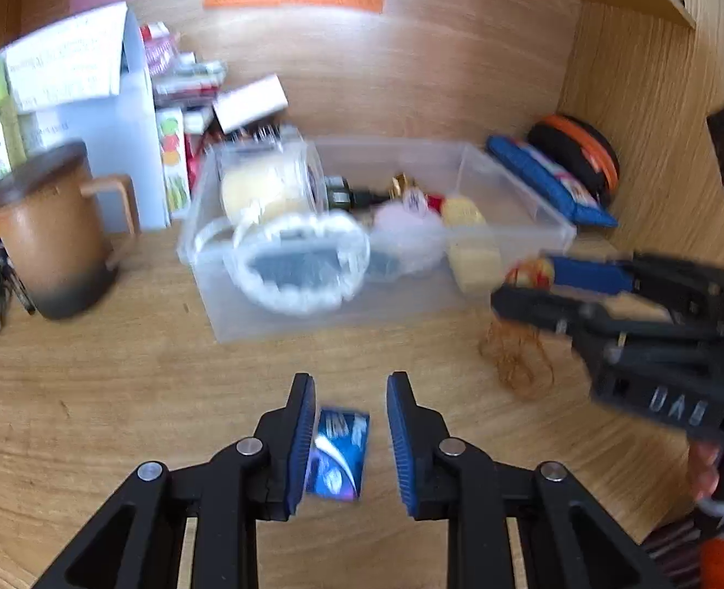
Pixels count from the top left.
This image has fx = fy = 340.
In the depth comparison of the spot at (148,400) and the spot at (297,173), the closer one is the spot at (148,400).
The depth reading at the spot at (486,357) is 8.5 inches.
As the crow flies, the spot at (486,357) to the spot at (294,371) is 5.0 inches.
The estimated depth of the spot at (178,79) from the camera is 8.7 inches.
